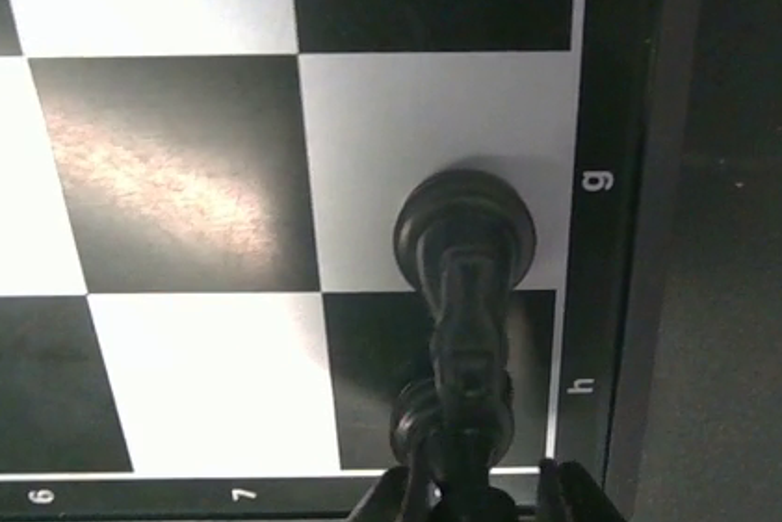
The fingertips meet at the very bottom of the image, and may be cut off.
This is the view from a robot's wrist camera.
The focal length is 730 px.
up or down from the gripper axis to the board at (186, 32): up
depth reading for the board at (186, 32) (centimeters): 8
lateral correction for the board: left
